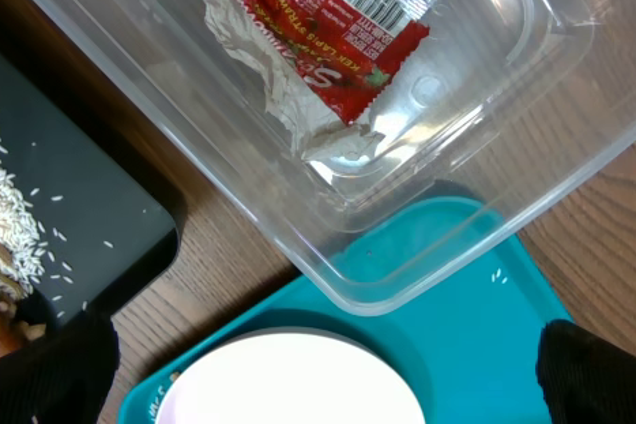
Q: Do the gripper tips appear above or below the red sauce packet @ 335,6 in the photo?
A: Below.
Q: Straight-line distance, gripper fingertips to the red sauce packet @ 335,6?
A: Approximately 14.0 cm.
